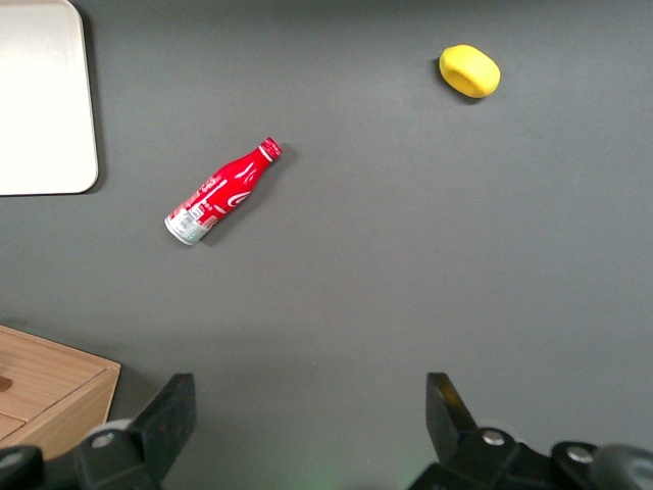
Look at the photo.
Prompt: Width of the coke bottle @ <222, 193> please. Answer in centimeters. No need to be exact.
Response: 5 cm.

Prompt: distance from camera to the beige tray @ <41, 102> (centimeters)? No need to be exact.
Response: 56 cm.

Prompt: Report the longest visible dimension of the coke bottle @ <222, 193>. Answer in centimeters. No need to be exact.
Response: 19 cm.

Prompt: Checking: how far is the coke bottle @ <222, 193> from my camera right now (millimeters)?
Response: 525 mm.

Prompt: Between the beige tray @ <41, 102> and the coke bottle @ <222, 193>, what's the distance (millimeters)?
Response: 307 mm.

